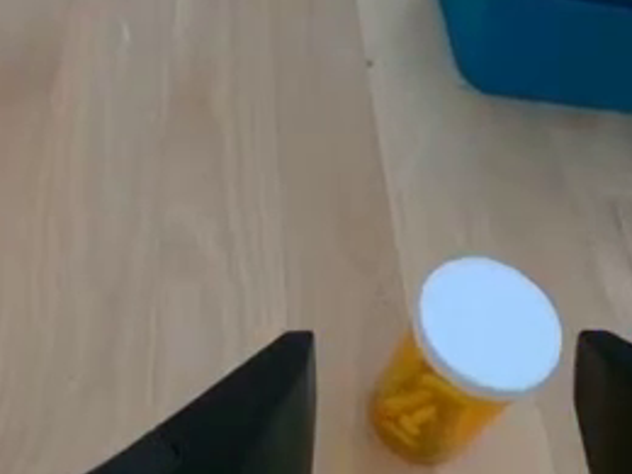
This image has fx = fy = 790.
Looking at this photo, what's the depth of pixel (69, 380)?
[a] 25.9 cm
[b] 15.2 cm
[a] 25.9 cm

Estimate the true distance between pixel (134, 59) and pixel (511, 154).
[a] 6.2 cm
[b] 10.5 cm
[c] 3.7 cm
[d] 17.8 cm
[d] 17.8 cm

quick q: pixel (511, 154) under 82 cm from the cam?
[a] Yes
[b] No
[a] Yes

